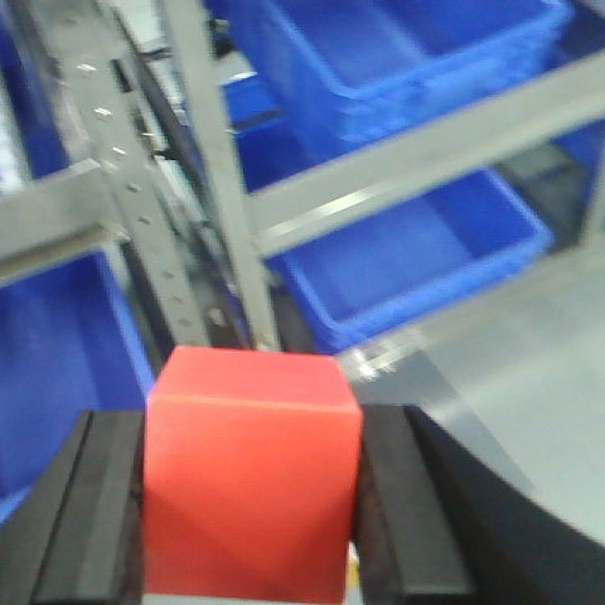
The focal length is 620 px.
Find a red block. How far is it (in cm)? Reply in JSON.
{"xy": [251, 473], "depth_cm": 9.9}
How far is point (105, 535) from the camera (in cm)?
8.0
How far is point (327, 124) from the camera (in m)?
0.816
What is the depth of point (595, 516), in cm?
114.1
